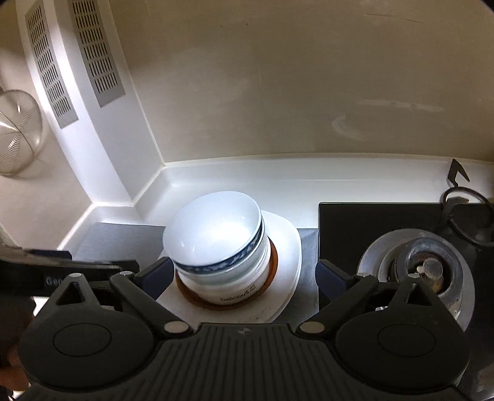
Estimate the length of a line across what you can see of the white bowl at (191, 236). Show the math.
Real span ≈ 11.4 cm
Edge pixels: (165, 249), (259, 208)
Span in pixels = sqrt((259 - 165)^2 + (249 - 208)^2) = 103 px
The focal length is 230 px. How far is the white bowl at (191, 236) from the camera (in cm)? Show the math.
Distance = focal length * real span / span in pixels = 230 * 11.4 / 103 = 25.5 cm
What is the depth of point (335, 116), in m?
0.38
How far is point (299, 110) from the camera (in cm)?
38.9
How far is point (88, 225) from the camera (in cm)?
45.3
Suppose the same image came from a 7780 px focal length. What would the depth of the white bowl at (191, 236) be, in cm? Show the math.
Distance = focal length * real span / span in pixels = 7780 * 11.4 / 103 = 861.1 cm
